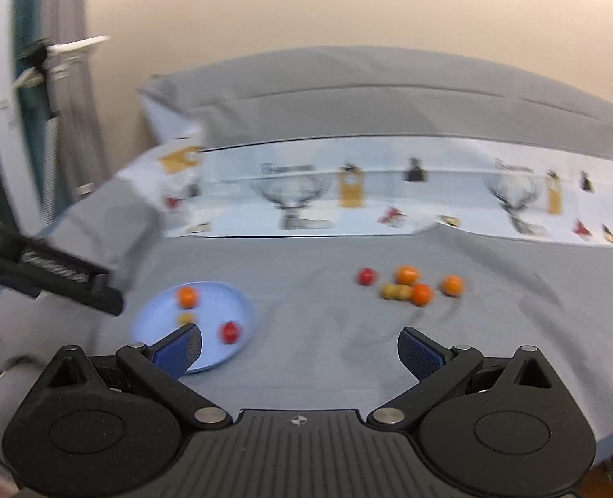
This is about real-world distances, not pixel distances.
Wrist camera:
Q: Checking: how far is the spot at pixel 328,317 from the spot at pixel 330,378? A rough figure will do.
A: The distance is about 11 cm.
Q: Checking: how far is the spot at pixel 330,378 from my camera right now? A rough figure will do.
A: 36 cm from the camera.
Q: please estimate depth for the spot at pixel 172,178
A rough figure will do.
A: The camera is 70 cm from the spot at pixel 172,178.
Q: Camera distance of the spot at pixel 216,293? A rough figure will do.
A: Roughly 50 cm from the viewpoint.
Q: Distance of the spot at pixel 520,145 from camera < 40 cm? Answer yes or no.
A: no
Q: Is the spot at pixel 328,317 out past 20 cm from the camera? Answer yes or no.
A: yes
